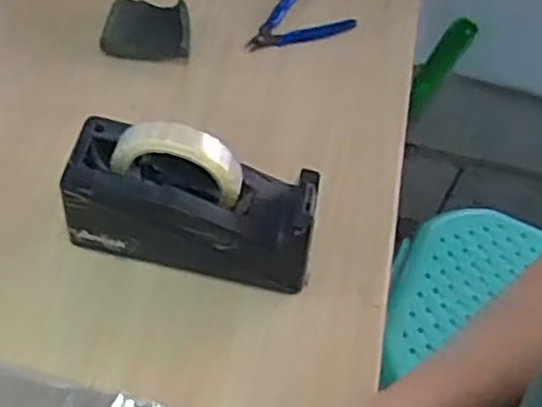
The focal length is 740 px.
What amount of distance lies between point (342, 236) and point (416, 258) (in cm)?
38.9

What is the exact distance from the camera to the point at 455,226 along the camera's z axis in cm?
108.8

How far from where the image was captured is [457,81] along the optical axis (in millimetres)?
1431

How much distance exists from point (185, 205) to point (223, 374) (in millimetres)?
166

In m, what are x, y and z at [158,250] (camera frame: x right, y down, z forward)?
(-0.099, 0.040, 0.635)

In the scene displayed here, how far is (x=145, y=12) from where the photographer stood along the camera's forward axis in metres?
0.816

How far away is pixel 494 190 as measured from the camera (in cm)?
160.0

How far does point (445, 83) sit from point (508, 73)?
0.133 m

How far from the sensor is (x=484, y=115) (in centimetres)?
150.2

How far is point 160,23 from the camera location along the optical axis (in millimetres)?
812

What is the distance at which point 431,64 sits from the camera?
1391 millimetres

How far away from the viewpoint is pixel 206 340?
26.51 inches

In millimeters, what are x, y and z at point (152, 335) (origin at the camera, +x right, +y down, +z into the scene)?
(-111, 119, 676)

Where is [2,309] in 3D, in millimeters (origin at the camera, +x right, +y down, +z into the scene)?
(-248, 97, 665)

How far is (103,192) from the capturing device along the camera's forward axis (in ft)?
1.922

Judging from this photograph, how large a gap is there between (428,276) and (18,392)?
0.608 meters
